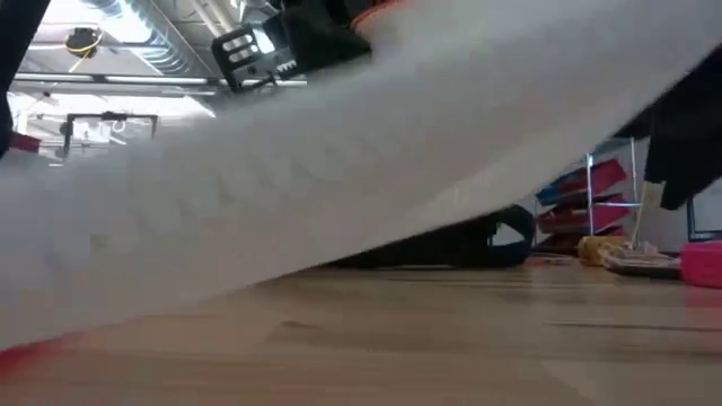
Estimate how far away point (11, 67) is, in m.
0.392
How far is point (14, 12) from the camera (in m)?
0.375
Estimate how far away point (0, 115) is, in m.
0.383
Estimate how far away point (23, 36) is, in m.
0.391
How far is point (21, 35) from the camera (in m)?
0.390
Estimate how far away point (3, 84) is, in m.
0.391
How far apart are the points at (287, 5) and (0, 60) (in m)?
0.334
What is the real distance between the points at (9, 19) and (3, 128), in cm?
11.1
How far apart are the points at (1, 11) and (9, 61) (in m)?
0.048
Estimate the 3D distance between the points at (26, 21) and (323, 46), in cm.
35.7
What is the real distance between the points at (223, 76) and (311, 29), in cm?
7.3
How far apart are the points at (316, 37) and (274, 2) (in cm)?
17.4
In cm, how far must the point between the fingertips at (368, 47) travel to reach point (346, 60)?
2.5
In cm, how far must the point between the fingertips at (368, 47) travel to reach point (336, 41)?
2.8
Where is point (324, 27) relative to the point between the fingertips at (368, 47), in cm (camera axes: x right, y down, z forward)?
-2.8, -2.4, 2.6
